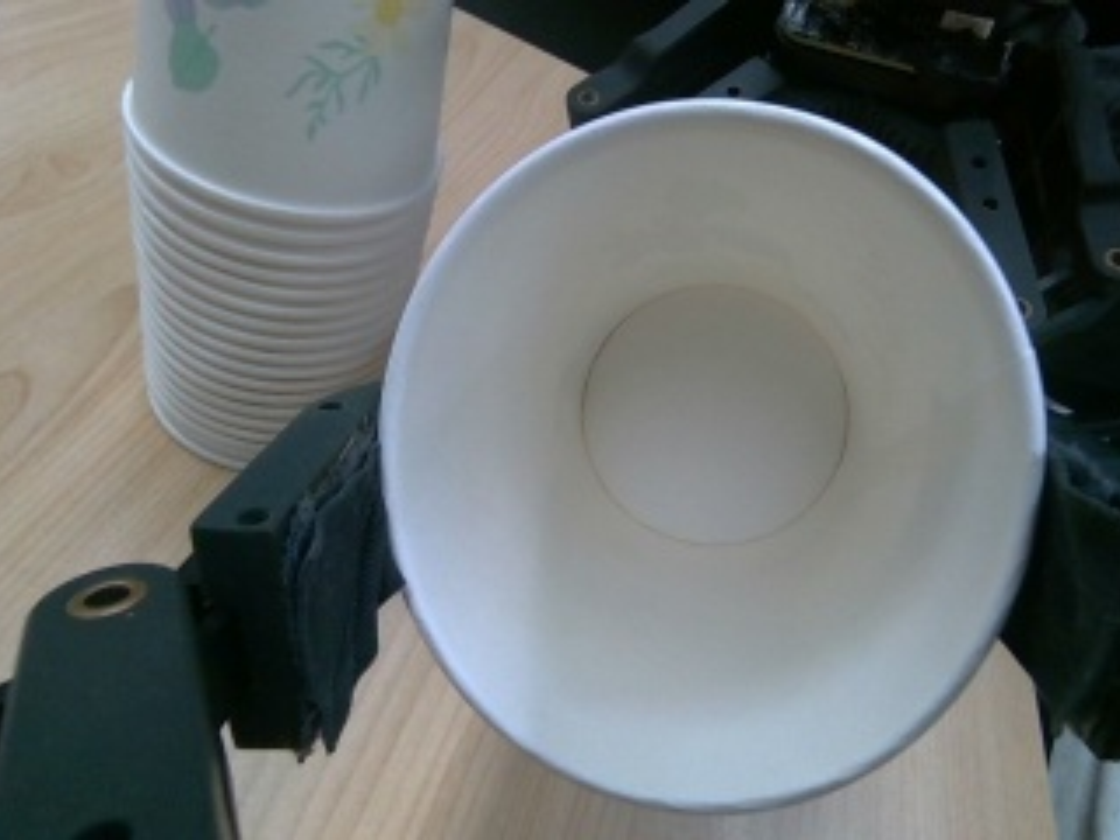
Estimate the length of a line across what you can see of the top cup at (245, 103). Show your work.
Actual span ≈ 6.3 cm
Edges: (134, 103), (439, 103)
Span in pixels = 439 − 134 = 305 px
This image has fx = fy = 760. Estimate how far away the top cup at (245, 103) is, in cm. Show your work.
Depth = focal length × actual span ÷ span in pixels = 760 × 6.3 ÷ 305 = 15.7 cm
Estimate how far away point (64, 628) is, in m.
0.062
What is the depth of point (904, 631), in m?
0.087
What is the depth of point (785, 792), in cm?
7.9
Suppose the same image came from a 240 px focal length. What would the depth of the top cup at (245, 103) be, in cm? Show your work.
Depth = focal length × actual span ÷ span in pixels = 240 × 6.3 ÷ 305 = 5.0 cm
